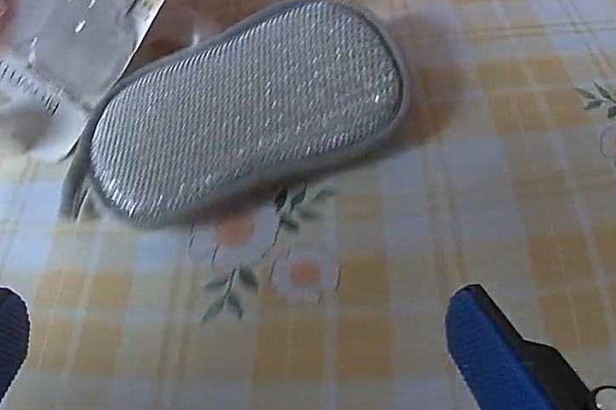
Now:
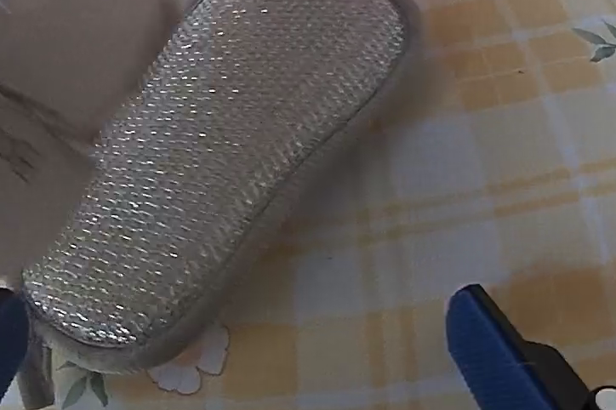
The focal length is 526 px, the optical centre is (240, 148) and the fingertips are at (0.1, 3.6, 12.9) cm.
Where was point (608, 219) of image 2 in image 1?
[582, 210]
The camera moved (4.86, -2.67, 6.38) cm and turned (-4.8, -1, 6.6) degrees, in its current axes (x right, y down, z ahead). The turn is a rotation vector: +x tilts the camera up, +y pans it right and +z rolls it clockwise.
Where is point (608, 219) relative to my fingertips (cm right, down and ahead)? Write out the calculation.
Match in image 1: (582, 210)
Lens distortion: too large to triangulate
Estimated depth ~ 11.4 cm
Right of the camera ~ 9.8 cm
Down from the camera ~ 1.9 cm
Offset = (right, down, depth) - fingertips = (9.8, 1.9, 11.4) - (0.1, 3.6, 12.9) = (9.7, -1.7, -1.5) cm
If I closed now, would that point be between the fingertips? no
